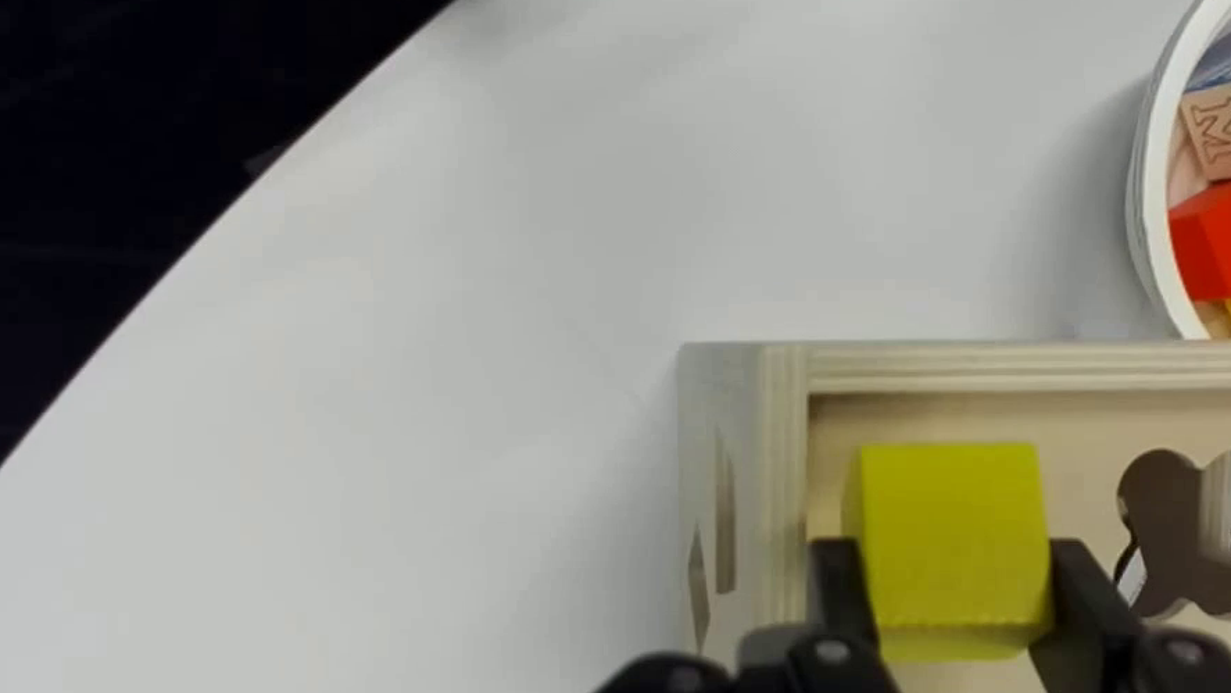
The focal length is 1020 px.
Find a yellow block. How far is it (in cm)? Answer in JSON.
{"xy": [945, 513], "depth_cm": 16.4}
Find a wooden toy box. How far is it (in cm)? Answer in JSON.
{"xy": [784, 404], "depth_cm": 18.3}
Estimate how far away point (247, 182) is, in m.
0.959
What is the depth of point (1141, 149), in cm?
28.0
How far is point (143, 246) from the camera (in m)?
0.951
